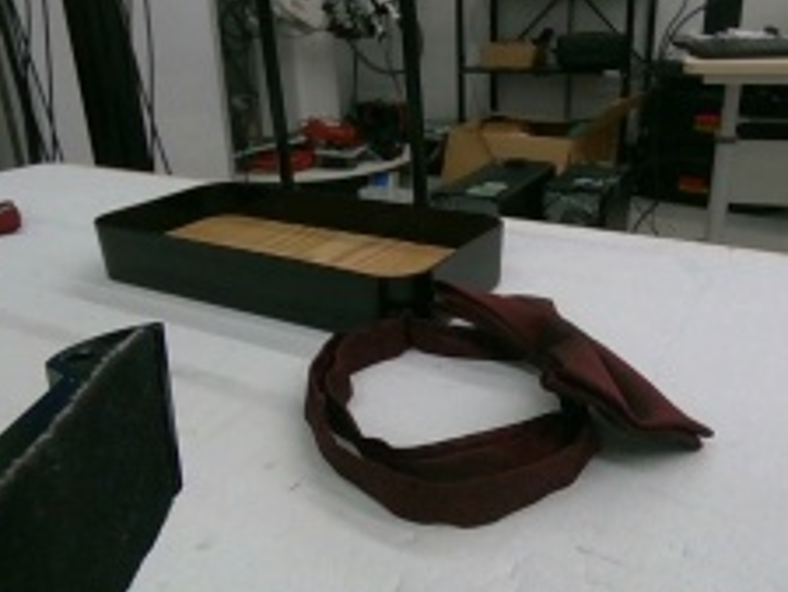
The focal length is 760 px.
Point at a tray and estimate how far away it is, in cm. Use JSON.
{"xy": [218, 250], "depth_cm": 34.3}
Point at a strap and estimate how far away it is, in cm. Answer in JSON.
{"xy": [460, 481], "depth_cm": 20.4}
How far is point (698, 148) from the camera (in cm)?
269.0
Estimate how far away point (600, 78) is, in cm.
304.2
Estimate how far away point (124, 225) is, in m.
0.411
